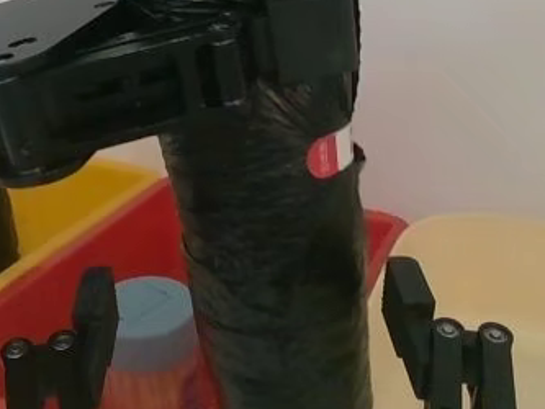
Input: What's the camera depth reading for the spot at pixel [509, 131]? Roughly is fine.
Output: The depth is 45 cm.
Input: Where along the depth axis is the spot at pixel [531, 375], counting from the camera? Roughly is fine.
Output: Depth: 39 cm.
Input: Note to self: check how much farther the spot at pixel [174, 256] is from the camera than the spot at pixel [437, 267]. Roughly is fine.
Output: Around 7 cm deeper.
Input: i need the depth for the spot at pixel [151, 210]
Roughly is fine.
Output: About 46 cm from the camera.
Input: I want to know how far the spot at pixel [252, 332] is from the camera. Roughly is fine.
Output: The spot at pixel [252, 332] sits about 18 cm away.
